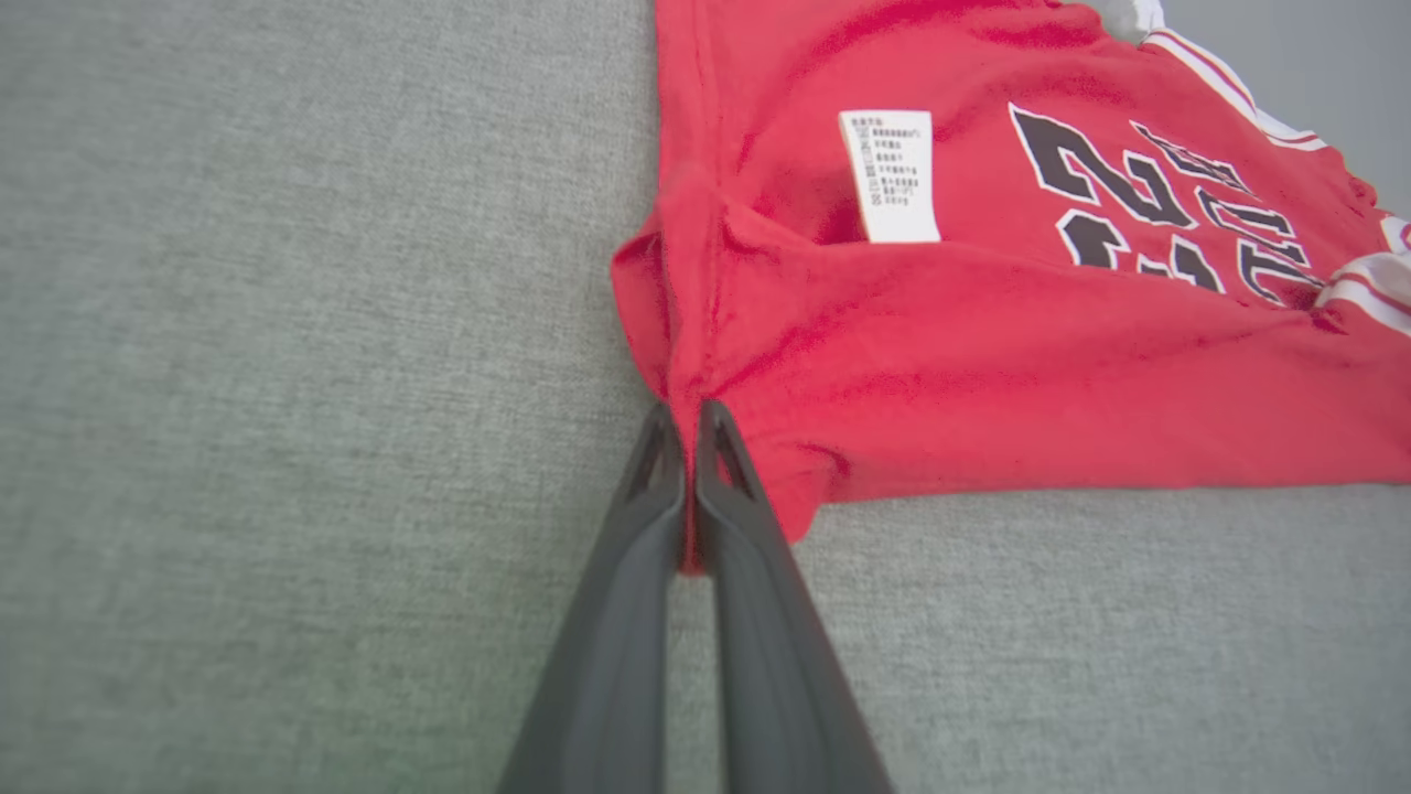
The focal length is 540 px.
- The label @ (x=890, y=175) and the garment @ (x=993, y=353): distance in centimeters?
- 5.4 cm
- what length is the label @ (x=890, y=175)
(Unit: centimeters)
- 3.5 cm
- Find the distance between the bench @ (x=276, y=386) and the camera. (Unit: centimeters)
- 9.8 cm
